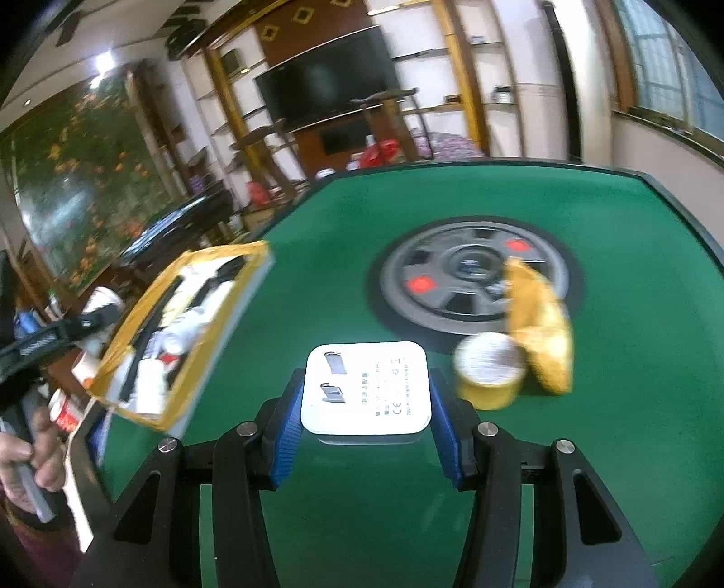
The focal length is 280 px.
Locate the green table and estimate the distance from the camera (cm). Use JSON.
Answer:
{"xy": [362, 498], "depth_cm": 13.2}

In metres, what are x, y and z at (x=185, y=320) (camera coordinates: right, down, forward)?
(-0.213, 0.017, 0.288)

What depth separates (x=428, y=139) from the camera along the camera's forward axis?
1.32 m

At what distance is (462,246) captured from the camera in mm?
287

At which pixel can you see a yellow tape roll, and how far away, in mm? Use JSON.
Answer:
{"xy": [491, 371], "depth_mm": 140}

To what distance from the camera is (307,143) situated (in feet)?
6.80

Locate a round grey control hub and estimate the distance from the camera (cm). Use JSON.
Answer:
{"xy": [435, 281], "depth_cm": 25.6}

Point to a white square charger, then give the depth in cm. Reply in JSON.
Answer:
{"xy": [367, 389], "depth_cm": 9.9}

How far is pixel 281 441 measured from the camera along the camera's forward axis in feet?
0.24

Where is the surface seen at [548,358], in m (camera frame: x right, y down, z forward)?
(0.101, 0.029, 0.126)

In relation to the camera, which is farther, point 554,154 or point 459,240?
point 554,154

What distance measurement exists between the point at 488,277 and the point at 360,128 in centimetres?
208.8

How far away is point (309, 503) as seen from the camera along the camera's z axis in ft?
0.44

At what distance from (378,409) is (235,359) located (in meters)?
0.21

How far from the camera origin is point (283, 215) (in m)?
0.55

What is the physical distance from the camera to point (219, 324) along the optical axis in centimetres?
28.1

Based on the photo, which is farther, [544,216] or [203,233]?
[203,233]

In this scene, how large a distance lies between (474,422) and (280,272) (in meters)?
0.33

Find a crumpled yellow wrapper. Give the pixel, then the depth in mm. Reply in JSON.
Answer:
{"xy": [543, 335], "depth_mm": 128}

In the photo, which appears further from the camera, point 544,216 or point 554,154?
point 554,154

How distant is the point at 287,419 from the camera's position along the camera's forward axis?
0.271ft

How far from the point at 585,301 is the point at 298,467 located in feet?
0.84
